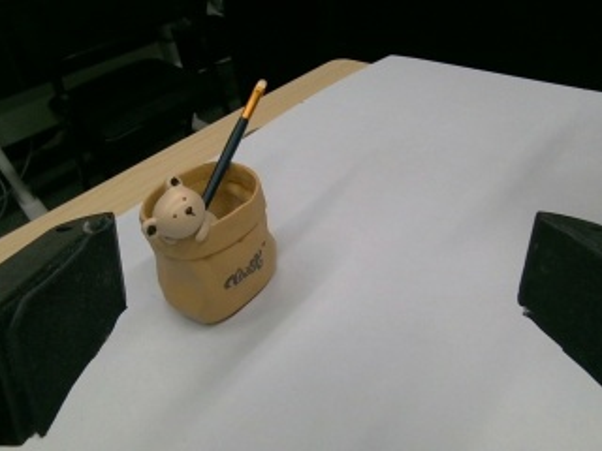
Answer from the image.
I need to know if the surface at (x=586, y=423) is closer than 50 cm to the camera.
Yes.

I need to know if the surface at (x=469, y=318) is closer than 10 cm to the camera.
No.

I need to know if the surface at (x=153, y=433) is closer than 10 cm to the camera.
No.

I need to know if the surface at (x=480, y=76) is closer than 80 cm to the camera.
Yes.

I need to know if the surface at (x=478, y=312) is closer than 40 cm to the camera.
Yes.

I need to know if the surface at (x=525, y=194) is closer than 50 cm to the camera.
Yes.

